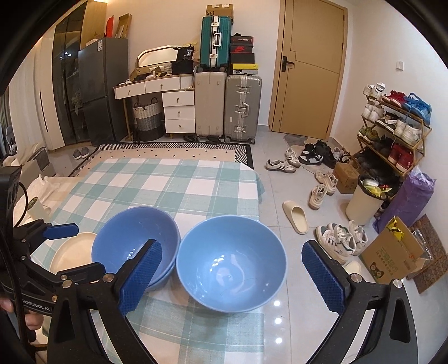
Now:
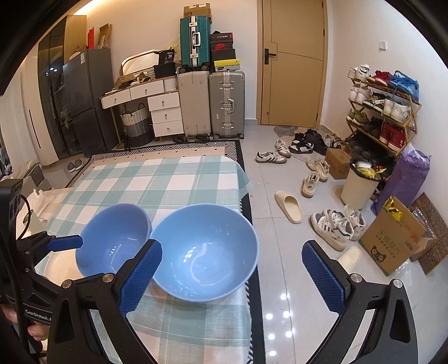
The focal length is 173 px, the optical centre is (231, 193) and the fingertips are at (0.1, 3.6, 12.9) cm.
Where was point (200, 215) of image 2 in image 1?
[228, 226]
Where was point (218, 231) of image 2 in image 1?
[245, 243]
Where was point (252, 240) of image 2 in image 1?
[281, 256]
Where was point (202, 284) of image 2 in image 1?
[225, 293]
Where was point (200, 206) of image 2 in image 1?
[228, 217]
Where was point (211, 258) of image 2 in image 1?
[236, 268]
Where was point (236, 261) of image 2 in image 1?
[260, 273]
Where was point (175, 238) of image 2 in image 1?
[201, 248]
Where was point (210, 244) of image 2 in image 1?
[236, 255]
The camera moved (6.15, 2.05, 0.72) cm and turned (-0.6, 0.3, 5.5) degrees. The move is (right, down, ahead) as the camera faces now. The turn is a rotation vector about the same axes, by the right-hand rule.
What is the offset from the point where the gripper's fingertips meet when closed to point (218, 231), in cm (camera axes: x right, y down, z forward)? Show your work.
Match in image 1: (245, 243)
Lens distortion: small
Corrected for the turn = (245, 243) rotated by (0.6, -0.3, -5.5) degrees = (249, 240)
Parallax in x = 249 - 218 = 31 px
Pixels from centre = 249 - 231 = 18 px
Depth = (focal length * move right - pixels from centre * move ahead) / parallax = (173 * 6.15 - 18 * 0.72) / 31 = (1063.95 - 12.96) / 31 = 1050.99 / 31 = 33.9 cm
Right of the camera = (x - centre x) * depth / focal length = (218 - 231) * 33.9 / 173 = -2.5 cm
Down from the camera = (y - centre y) * depth / focal length = (231 - 193) * 33.9 / 173 = 7.4 cm
Offset = (right, down, depth) - fingertips = (-2.5, 7.4, 33.9) - (0.1, 3.6, 12.9) = (-2.6, 3.8, 21.0) cm
Between the fingers? no
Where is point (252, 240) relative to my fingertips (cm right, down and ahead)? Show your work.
Match in image 1: (281, 256)
Lens distortion: too large to triangulate
Estimated depth ~ 28.4 cm
Right of the camera ~ 3.5 cm
Down from the camera ~ 7.9 cm
Offset = (right, down, depth) - fingertips = (3.5, 7.9, 28.4) - (0.1, 3.6, 12.9) = (3.4, 4.3, 15.5) cm
Between the fingers? no
